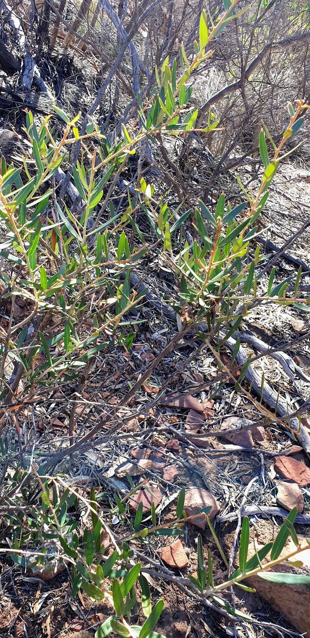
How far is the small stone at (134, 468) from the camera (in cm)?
212.3
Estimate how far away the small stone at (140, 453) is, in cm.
223.2
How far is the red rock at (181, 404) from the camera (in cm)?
255.5
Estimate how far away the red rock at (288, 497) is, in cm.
223.4
